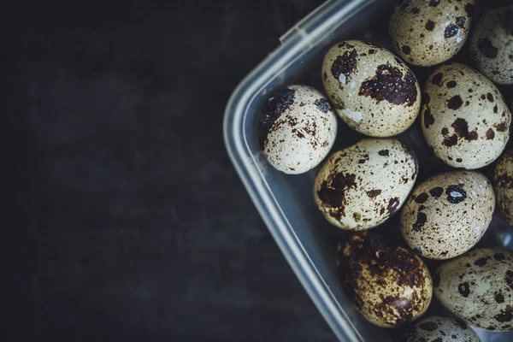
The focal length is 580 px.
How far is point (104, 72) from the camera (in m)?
0.23
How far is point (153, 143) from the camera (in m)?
0.22
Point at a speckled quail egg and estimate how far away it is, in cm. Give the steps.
Pixel: (464, 117)
Endpoints: (444, 65), (483, 166)
Span in pixels = sqrt((483 - 444)^2 + (166 - 65)^2) = 108 px
Real span ≈ 3.3 cm
Distance = focal length * real span / span in pixels = 580 * 3.3 / 108 = 17.7 cm
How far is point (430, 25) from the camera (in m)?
0.18
